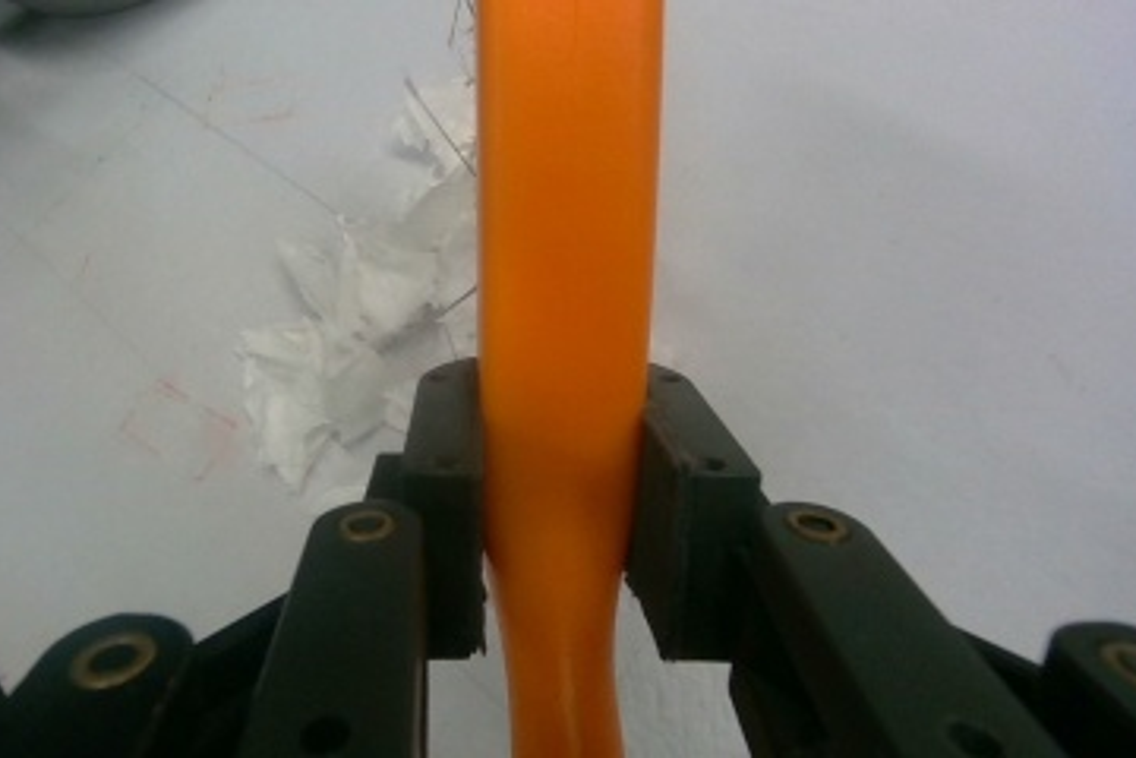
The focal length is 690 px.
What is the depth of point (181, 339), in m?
0.264
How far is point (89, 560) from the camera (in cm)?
23.8
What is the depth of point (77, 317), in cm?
27.9
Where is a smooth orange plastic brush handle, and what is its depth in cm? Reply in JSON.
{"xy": [569, 55], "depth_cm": 7.7}
